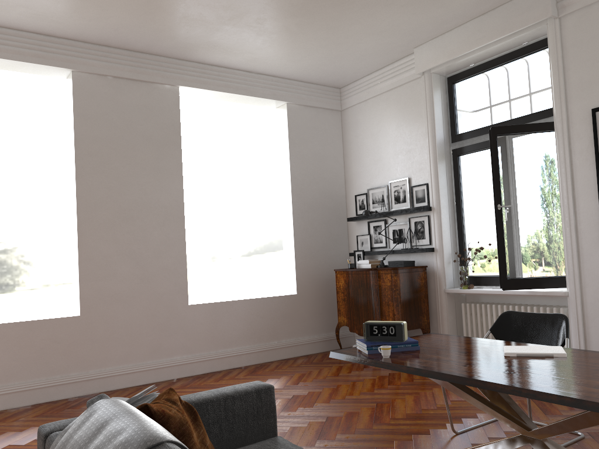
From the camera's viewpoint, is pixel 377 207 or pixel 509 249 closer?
pixel 509 249

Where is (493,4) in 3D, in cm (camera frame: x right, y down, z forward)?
(209, -249, 559)

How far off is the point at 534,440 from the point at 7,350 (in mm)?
4996

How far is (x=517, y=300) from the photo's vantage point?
608 centimetres

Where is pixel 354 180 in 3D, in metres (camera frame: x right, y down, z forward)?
(0.83, -0.83, 7.89)

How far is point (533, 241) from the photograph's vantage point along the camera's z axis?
17.9 feet

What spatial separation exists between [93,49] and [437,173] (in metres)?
4.39

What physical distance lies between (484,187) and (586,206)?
55.7 inches

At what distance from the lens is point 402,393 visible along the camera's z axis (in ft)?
16.8

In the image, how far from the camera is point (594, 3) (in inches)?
195

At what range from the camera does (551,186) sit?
5.47 meters

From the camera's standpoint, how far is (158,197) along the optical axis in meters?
6.37

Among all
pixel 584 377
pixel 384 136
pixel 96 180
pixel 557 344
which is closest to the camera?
pixel 584 377

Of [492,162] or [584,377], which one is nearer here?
[584,377]

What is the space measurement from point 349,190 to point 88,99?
388 centimetres

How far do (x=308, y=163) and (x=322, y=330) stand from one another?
8.07 ft

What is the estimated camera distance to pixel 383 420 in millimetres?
4299

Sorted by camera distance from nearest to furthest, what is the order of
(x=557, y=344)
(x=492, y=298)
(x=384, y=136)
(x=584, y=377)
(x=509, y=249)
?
1. (x=584, y=377)
2. (x=557, y=344)
3. (x=509, y=249)
4. (x=492, y=298)
5. (x=384, y=136)

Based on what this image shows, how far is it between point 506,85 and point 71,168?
5.17 metres

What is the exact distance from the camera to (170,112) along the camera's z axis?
6530 millimetres

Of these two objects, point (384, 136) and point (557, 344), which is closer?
point (557, 344)

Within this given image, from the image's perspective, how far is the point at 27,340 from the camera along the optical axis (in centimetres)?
546

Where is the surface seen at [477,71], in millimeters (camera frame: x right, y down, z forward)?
(2172, -2010, 6344)
